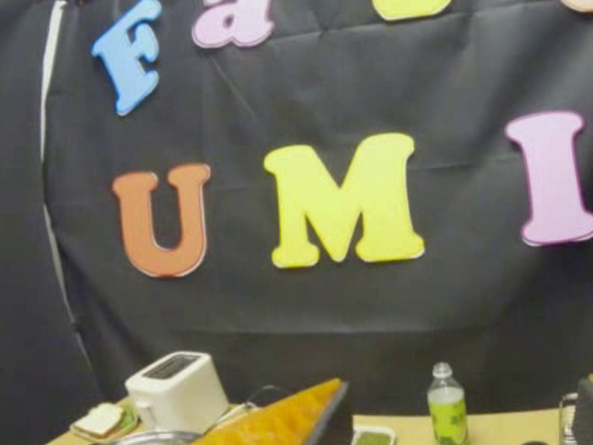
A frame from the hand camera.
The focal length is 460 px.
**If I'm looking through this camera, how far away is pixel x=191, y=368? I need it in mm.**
Roughly 931 mm.

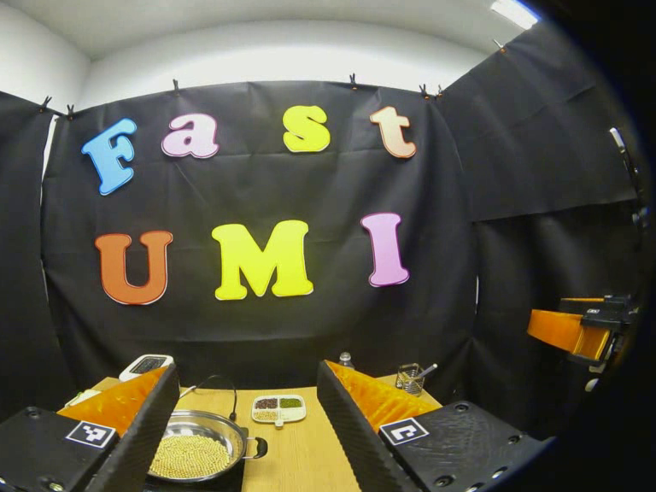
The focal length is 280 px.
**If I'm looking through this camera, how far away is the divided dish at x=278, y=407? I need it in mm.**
Roughly 643 mm.

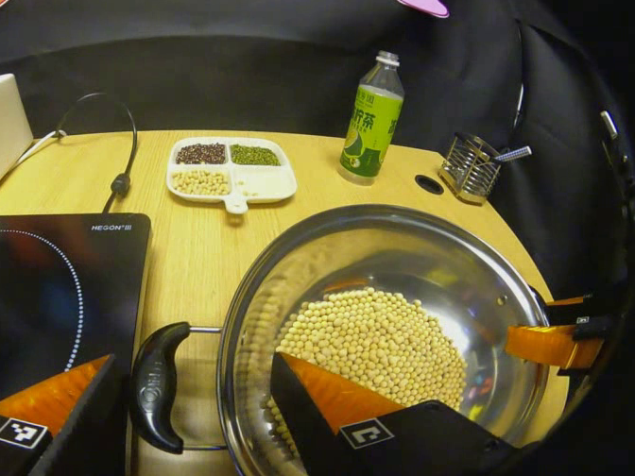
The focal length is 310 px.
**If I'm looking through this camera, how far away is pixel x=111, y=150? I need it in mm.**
Roughly 354 mm.

